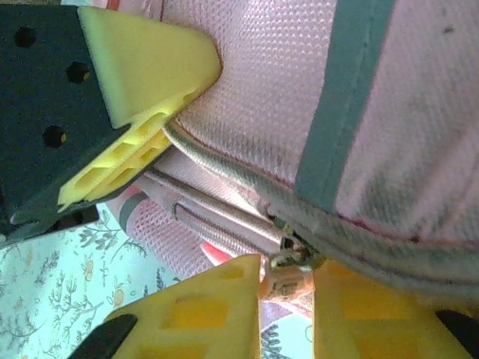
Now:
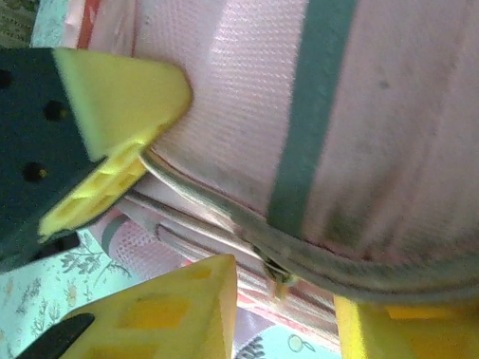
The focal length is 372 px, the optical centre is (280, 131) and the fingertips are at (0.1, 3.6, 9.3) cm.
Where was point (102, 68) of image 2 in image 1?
[129, 31]
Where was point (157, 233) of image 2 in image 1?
[175, 212]
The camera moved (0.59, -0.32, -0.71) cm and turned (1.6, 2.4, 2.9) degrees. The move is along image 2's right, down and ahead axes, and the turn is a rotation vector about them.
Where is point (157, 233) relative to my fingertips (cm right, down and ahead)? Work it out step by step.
Match in image 1: (175, 212)
Lens distortion: small
Corrected for the turn = (175, 212) rotated by (-1.6, -2.4, -2.9) degrees = (162, 230)
Shift in x = 162 − 157 = 5 px, too small to triangulate
Depth by eye ≈ 14.2 cm
Right of the camera = (x − centre x) × depth / focal length = (157 − 280) × 14.2 / 372 = -4.7 cm
Down from the camera = (y − centre y) × depth / focal length = (233 − 131) × 14.2 / 372 = 3.9 cm
From the fingertips = (right, down, depth) − fingertips = (-4.7, 3.9, 14.2) − (0.1, 3.6, 9.3) = (-4.8, 0.3, 4.9) cm
Is that point where the fingertips would close? no
